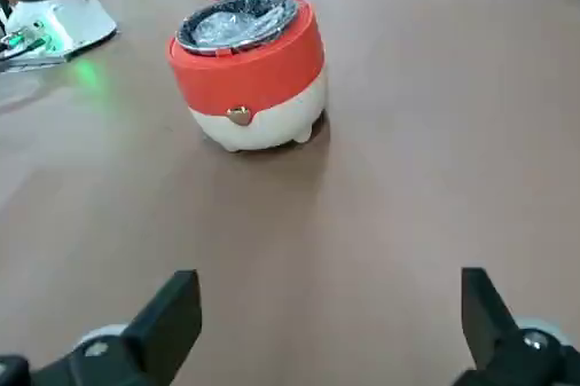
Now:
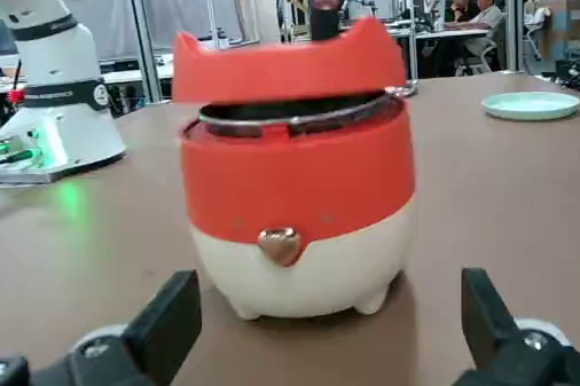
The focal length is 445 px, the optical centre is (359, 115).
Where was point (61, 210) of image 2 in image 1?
[83, 85]
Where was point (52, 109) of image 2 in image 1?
[46, 1]
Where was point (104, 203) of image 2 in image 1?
[117, 77]
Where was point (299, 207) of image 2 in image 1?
[246, 95]
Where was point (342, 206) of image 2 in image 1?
[272, 90]
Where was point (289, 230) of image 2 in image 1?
[243, 108]
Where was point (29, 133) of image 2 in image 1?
[35, 24]
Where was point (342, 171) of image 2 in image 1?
[268, 72]
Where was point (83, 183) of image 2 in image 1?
[93, 62]
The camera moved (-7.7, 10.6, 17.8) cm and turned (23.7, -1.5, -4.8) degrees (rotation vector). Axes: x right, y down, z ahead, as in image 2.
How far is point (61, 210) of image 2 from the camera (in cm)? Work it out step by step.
Match in image 1: (83, 85)
Lens distortion: small
With the camera's turn undone = (83, 85) rotated by (-23.7, 1.5, 4.8) degrees = (82, 250)
Shift in y = 250 - 210 = 40 px
Pixels from centre = 250 - 115 = 135 px
Depth = (focal length * move down - pixels from centre * move ahead) / shift = (445 * 10.6 - 135 * 17.8) / 40 = (4717 - 2403) / 40 = 2314 / 40 = 57.9 cm
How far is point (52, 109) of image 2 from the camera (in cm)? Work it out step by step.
Match in image 1: (46, 1)
Lens distortion: small
With the camera's turn undone = (46, 1) rotated by (-23.7, 1.5, 4.8) degrees = (74, 164)
Shift in y = 164 - 109 = 55 px
Pixels from centre = 164 - 115 = 49 px
Depth = (focal length * move down - pixels from centre * move ahead) / shift = (445 * 10.6 - 49 * 17.8) / 55 = (4717 - 872.2) / 55 = 3844.8 / 55 = 69.9 cm
